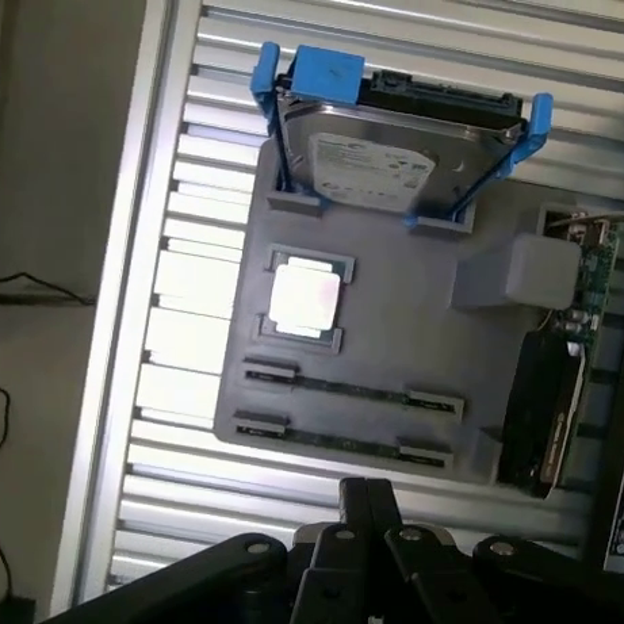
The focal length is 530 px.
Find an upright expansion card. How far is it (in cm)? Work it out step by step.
Location: (563, 353)
Opposite edges: (524, 488), (590, 222)
Size in the image = sqrt((590 - 524)^2 + (488 - 222)^2) = 274 px
Real size ≈ 15.4 cm
Depth = focal length * real size / size in the image = 530 * 15.4 / 274 = 29.8 cm
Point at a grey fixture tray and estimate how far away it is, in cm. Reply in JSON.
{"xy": [435, 325], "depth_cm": 35.9}
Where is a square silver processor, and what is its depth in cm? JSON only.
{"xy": [303, 295], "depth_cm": 34.6}
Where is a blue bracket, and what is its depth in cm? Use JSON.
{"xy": [538, 127], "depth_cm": 19.9}
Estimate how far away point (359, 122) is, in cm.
21.7
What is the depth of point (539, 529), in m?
0.373
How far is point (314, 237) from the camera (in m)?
0.358
